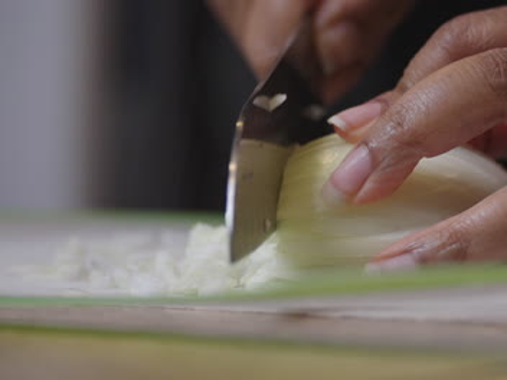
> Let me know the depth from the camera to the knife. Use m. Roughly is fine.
0.36 m
